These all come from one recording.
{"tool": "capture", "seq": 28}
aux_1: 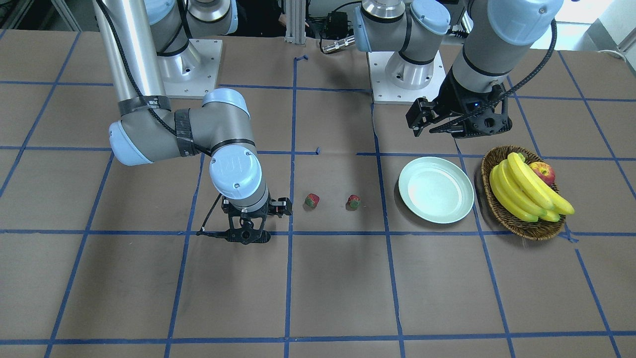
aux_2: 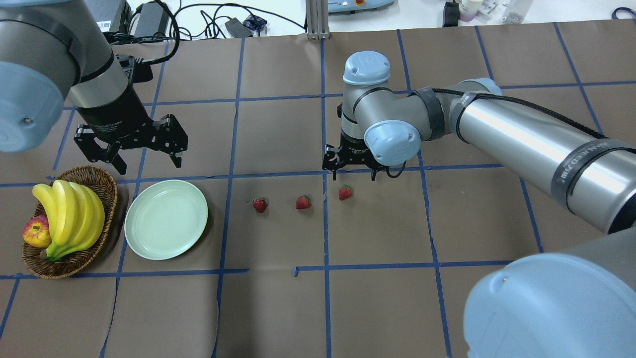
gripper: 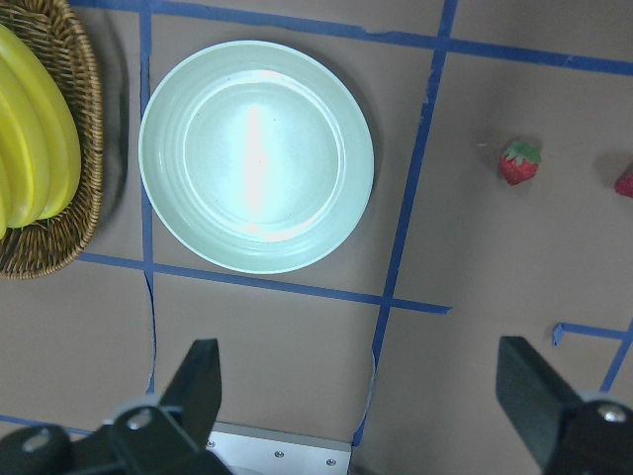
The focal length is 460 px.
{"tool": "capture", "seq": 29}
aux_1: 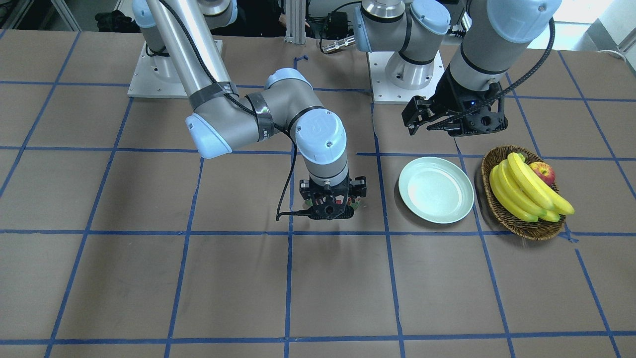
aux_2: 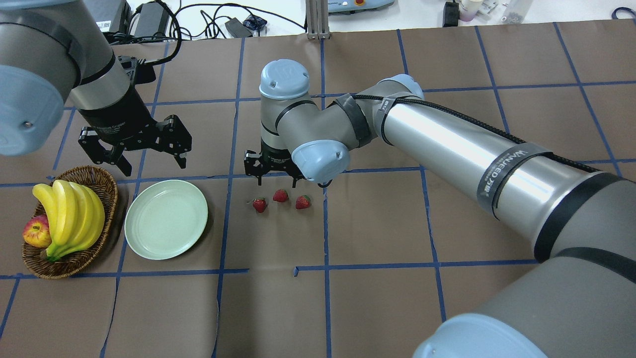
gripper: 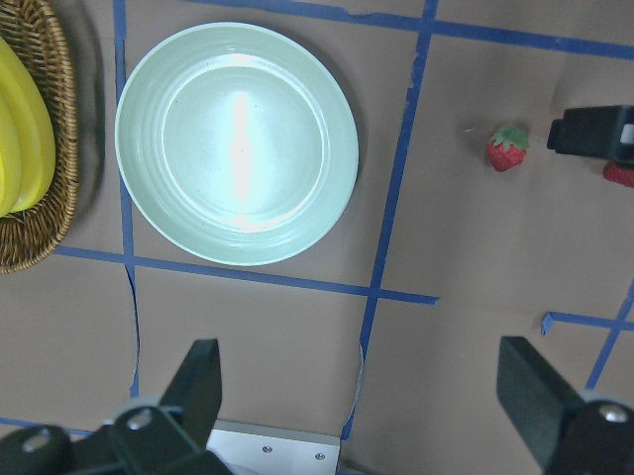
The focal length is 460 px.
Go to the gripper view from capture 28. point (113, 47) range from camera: 37.9 cm
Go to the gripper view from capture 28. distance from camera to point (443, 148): 39.0 cm
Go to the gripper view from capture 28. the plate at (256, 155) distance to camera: 39.7 cm
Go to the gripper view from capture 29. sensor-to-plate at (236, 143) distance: 38.5 cm
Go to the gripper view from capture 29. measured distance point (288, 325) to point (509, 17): 32.9 cm
